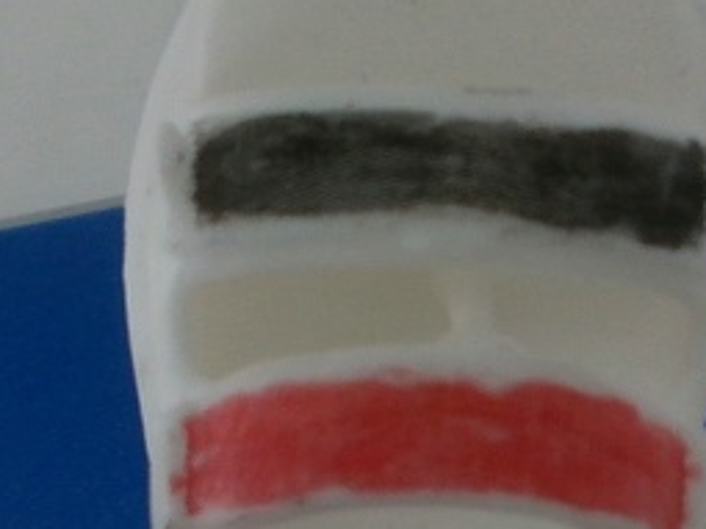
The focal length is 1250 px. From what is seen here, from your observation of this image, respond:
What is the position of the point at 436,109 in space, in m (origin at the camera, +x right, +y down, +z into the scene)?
(0.006, -0.011, 0.091)

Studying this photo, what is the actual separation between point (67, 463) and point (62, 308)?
27 millimetres

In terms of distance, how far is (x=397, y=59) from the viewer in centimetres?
9.3

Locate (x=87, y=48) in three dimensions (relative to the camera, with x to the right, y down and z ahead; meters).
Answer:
(-0.044, -0.036, 0.210)

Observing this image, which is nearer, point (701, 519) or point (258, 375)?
point (258, 375)

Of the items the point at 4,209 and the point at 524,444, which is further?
the point at 4,209

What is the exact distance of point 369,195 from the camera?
90 mm

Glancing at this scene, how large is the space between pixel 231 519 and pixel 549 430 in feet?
0.078

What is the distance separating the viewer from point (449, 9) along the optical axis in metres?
0.095

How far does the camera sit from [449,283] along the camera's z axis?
3.53 inches

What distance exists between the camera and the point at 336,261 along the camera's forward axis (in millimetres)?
90

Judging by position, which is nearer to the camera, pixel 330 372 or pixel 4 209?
pixel 330 372

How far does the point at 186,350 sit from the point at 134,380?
0.411ft

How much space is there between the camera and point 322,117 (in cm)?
9.1

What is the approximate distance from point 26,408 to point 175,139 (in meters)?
0.135

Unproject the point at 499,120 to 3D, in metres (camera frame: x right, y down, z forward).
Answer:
(0.010, -0.010, 0.091)

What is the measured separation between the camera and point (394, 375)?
8.8 centimetres

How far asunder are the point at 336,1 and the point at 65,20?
0.125 m

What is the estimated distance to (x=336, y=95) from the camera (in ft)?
0.300

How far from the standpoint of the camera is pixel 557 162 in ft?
0.299

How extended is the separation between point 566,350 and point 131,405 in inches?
5.34
